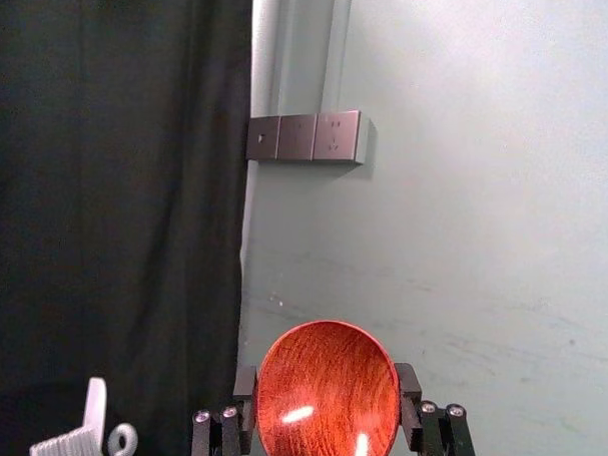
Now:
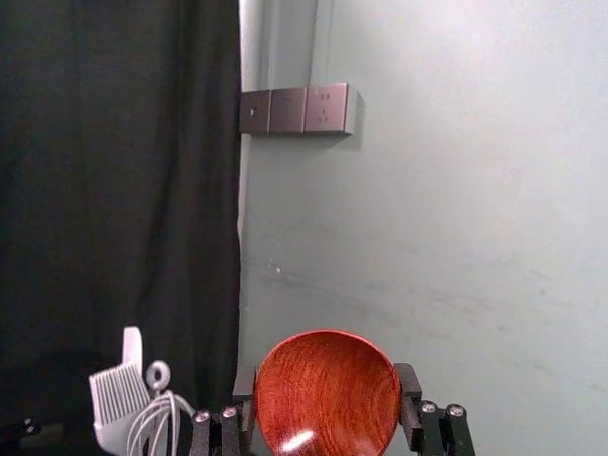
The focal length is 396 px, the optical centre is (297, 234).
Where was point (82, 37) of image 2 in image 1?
[88, 56]
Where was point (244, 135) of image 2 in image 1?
[251, 162]
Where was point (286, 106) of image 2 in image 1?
[295, 133]
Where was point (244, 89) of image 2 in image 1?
[253, 115]
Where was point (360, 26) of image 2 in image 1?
[374, 53]
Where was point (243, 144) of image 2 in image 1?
[250, 171]
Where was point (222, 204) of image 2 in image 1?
[225, 232]
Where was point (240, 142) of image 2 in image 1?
[247, 169]
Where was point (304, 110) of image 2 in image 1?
[313, 137]
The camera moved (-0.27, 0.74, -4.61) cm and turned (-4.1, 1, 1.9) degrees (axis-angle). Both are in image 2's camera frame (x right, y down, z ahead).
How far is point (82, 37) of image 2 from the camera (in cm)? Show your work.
Same point in image 1: (88, 56)
Lens distortion: small
Corrected for the turn = (88, 56) rotated by (4.1, -1, -1.9) degrees = (65, 26)
Shift in x = 65 - 82 = -17 px
Pixels from centre = 65 - 297 = -232 px
Depth = (focal length * move right - pixels from centre * move ahead) / shift = (396 * (-0.27) - (-232) * (-4.61)) / (-17) = (-106.92 - 1069.52) / (-17) = -1176.44 / (-17) = 69.2 cm
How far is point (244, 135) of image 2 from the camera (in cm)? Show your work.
Same point in image 1: (251, 162)
Lens distortion: small
Corrected for the turn = (251, 162) rotated by (4.1, -1, -1.9) degrees = (240, 134)
Shift in x = 240 - 244 = -4 px, too small to triangulate
Estimated depth ~ 88.5 cm
